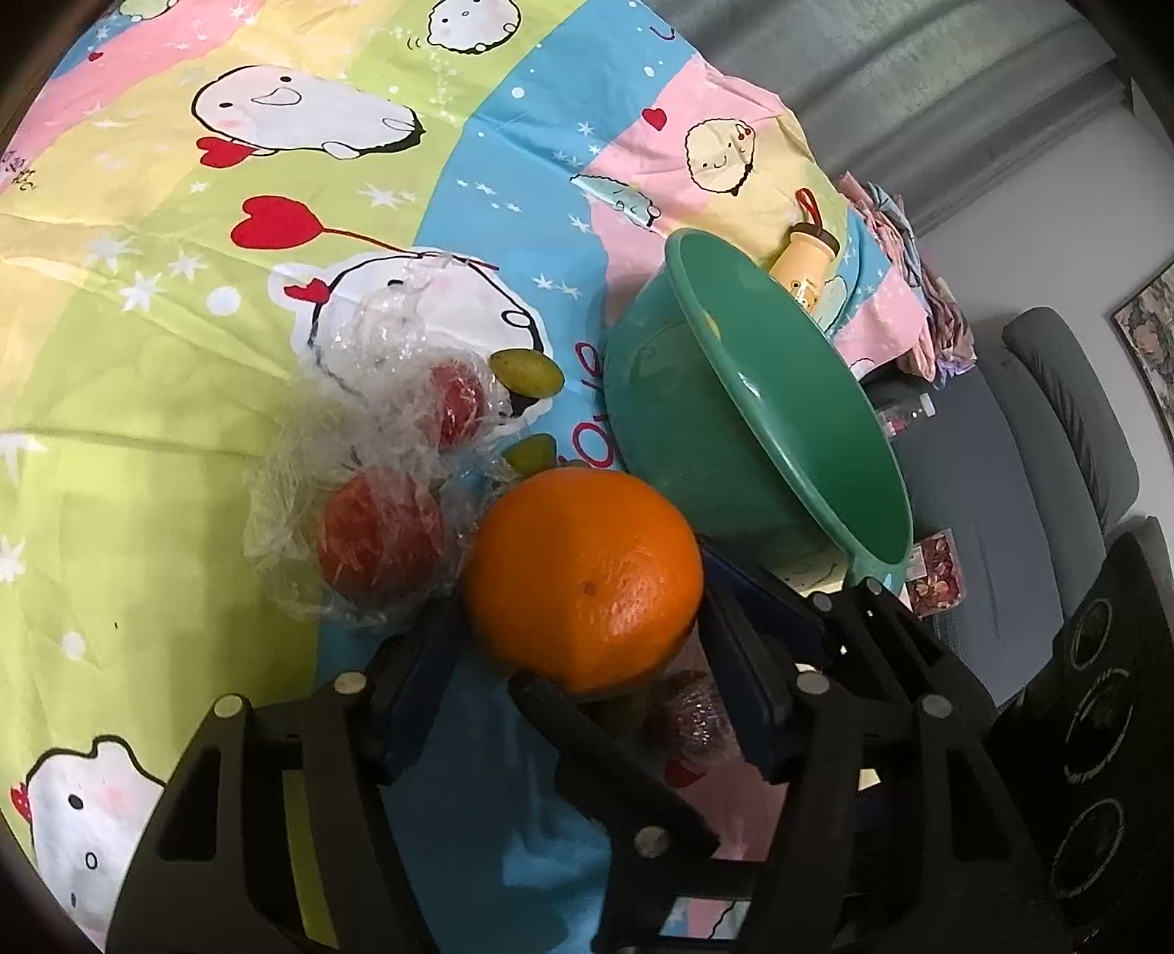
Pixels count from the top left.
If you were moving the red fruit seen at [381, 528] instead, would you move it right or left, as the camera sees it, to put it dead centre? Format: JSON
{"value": "right"}

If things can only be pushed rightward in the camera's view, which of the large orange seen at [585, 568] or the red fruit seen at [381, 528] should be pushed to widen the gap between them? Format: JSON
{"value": "the large orange"}

